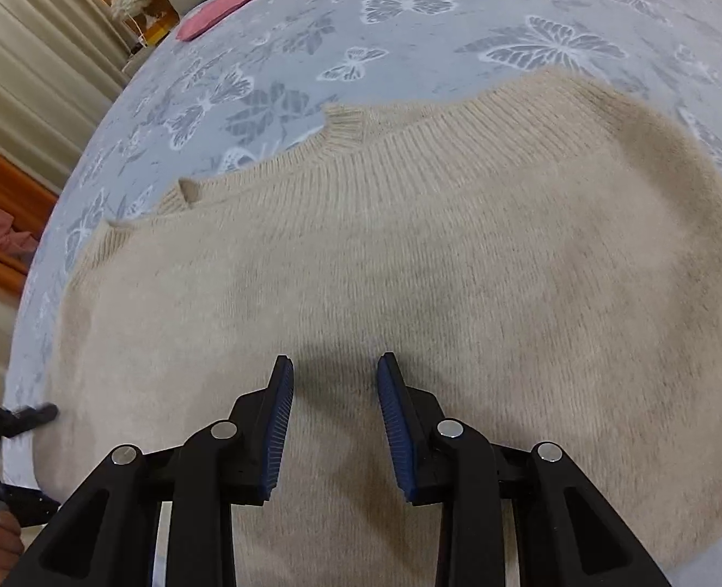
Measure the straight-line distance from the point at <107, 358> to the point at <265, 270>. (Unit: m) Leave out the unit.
0.153
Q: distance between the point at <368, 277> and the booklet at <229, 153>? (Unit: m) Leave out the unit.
Not found
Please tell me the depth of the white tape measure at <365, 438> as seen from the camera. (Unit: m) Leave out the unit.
No white tape measure visible
